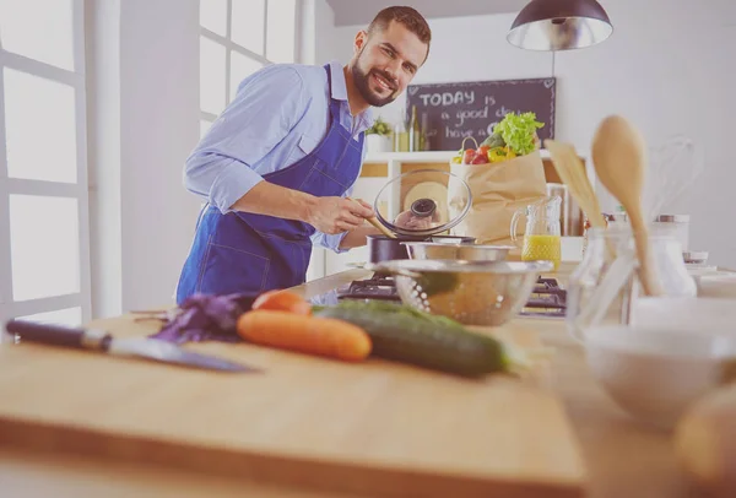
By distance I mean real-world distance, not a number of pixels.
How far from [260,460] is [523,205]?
6.02ft

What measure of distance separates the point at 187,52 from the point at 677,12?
306cm

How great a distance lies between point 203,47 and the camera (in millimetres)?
2787

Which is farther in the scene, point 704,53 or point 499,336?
point 704,53

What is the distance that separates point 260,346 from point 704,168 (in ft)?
12.4

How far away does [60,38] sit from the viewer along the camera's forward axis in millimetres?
1960

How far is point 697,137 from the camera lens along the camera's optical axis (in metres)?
3.53

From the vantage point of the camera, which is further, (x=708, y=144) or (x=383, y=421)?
(x=708, y=144)

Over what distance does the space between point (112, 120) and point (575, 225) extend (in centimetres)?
257

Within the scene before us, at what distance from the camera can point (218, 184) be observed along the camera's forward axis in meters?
1.31

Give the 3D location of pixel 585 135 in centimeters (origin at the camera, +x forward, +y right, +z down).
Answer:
(370, 144, -75)

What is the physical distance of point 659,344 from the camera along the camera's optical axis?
0.45m

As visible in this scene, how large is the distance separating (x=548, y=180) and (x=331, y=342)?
3.56 meters

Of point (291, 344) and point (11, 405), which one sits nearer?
point (11, 405)

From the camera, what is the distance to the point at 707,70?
3543mm

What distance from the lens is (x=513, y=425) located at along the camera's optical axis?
1.34 feet

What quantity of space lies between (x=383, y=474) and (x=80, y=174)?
2015 mm

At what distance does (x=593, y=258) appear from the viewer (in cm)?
69

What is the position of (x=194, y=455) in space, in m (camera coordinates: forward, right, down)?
(0.37, -0.12, 0.14)

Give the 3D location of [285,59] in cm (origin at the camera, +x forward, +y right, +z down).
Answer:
(367, -54, -124)

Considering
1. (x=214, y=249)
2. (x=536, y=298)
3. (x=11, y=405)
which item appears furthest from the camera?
(x=214, y=249)

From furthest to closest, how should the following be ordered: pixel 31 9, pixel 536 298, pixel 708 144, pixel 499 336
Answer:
1. pixel 708 144
2. pixel 31 9
3. pixel 536 298
4. pixel 499 336

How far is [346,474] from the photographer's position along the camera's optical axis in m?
0.35
